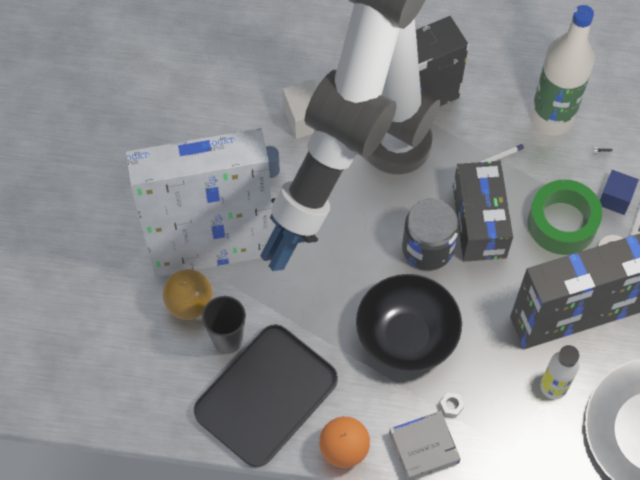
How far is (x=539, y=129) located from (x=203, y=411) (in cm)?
74.2

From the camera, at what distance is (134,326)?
6.924 ft

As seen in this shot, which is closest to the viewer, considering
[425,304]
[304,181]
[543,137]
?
[304,181]

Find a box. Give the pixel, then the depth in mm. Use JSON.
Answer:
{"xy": [203, 200], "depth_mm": 1945}

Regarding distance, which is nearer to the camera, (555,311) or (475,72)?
(555,311)

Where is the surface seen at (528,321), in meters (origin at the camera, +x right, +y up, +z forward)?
(0.315, -0.123, 2.021)

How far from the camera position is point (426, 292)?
2107 millimetres

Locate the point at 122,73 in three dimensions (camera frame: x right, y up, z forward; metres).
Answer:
(-0.342, 0.288, 2.313)

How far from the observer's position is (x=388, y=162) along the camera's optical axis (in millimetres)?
2200

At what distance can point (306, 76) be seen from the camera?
231.1 centimetres

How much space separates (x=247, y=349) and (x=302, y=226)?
0.307 meters

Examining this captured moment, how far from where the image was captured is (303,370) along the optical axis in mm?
2076

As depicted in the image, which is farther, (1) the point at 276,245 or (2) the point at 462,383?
(2) the point at 462,383

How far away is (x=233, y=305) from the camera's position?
2038mm

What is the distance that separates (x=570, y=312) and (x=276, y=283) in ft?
1.535

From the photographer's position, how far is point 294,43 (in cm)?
234.1

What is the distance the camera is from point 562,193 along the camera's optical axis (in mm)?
2175

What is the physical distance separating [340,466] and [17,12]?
1009 mm
